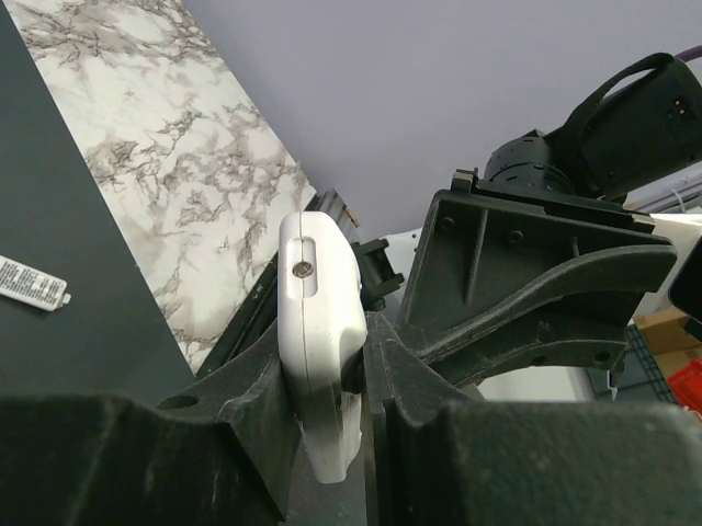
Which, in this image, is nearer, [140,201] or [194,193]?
[140,201]

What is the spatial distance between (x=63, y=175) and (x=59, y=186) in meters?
0.011

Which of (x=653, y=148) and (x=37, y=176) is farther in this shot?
(x=37, y=176)

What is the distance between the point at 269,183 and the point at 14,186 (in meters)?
0.387

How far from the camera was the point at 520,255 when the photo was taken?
18.3cm

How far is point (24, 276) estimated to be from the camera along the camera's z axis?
10.83 inches

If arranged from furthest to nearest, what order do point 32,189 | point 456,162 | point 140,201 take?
point 456,162 → point 140,201 → point 32,189

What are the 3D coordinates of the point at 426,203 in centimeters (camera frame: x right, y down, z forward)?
(13.4, -12.1, 80.0)

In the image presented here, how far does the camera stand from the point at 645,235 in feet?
0.564

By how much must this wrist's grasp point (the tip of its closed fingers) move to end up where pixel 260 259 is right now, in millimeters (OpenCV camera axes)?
(-117, -31, 420)

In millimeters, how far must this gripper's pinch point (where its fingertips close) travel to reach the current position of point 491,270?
72

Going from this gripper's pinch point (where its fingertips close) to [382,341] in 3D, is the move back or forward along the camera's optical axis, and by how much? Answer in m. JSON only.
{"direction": "back", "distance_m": 0.035}

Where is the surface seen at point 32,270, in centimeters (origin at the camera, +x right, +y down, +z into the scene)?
(-21.2, 0.1, 28.0)

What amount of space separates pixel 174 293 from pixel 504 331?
346 mm

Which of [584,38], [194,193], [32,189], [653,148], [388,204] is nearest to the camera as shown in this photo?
[653,148]

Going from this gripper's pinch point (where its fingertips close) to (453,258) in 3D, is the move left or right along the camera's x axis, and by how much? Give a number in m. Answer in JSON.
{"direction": "right", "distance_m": 0.048}

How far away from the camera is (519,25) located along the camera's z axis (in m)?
0.619

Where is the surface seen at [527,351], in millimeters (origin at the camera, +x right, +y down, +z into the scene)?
(76, 37, 189)

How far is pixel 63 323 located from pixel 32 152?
0.439 feet

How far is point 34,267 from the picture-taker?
0.286 meters

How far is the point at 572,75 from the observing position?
642 mm

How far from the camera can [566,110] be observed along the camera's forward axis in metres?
0.671

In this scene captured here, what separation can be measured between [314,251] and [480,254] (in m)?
0.098

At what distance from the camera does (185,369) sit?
35.4 centimetres

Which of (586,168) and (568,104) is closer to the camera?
(586,168)

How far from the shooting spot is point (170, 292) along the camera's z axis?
427 millimetres

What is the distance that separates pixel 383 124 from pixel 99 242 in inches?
20.60
